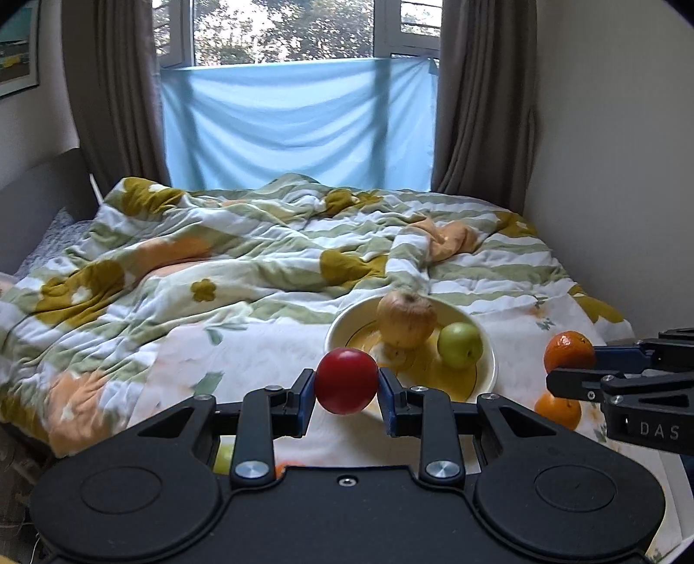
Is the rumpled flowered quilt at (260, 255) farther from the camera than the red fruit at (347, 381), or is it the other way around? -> rumpled flowered quilt
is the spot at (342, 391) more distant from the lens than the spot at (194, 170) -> Nope
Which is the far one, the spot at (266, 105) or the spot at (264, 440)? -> spot at (266, 105)
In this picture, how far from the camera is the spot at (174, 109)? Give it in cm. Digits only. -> 116.0
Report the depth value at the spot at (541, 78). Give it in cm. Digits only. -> 91.1
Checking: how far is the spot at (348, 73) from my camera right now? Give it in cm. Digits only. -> 115.7
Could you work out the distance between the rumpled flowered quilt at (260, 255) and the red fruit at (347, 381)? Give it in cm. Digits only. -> 75.9
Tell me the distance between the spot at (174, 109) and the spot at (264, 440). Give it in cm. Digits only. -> 164.0
